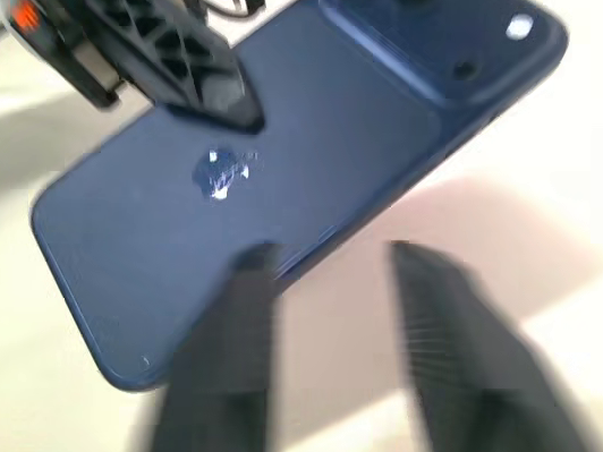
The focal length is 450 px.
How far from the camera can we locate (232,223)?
0.116 meters

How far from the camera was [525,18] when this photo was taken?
12.7 centimetres

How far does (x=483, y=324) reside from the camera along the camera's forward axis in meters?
0.070

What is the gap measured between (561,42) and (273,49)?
83 millimetres

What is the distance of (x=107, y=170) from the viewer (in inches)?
5.23

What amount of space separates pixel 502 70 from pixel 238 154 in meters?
0.077

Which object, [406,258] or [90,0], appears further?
[90,0]

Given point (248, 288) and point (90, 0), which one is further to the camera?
point (90, 0)

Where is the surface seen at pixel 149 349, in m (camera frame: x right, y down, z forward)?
(-0.039, 0.031, 0.113)

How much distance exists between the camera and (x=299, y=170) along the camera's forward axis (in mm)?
119

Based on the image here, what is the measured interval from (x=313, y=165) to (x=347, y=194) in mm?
12

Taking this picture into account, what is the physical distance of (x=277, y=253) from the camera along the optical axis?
4.41 inches

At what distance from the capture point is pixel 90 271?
124 millimetres

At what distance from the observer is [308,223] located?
0.113 metres

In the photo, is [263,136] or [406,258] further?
[263,136]

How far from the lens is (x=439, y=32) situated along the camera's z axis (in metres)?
0.127

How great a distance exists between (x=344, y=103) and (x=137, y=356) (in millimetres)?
87

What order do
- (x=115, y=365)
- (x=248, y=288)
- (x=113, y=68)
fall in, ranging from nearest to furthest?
1. (x=248, y=288)
2. (x=115, y=365)
3. (x=113, y=68)

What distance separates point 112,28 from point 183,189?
66 mm

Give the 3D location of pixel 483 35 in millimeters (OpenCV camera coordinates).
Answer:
(51, -53, 125)

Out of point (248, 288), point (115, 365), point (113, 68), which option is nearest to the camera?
point (248, 288)

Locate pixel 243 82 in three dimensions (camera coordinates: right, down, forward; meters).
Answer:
(-0.018, -0.044, 0.136)

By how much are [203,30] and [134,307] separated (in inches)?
3.55
